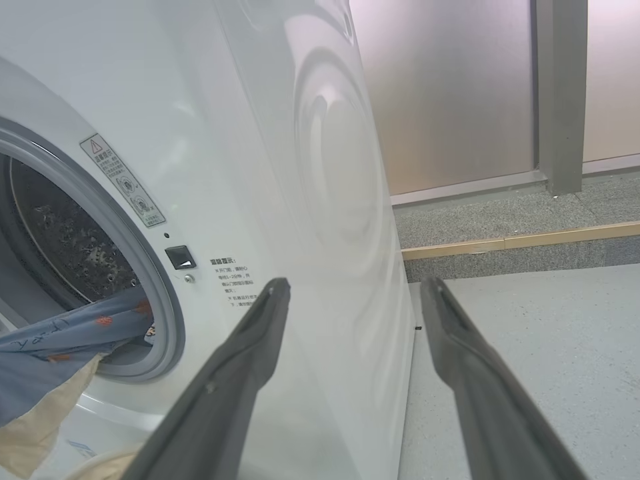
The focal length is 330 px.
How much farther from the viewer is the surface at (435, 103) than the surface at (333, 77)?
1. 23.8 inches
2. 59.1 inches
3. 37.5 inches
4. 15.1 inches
1. 23.8 inches
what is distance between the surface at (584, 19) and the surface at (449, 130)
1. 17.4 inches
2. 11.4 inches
1. 17.4 inches
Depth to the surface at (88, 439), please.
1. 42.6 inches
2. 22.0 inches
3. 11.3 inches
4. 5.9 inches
2. 22.0 inches
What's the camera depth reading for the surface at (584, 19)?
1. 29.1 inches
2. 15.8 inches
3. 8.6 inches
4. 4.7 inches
1. 29.1 inches
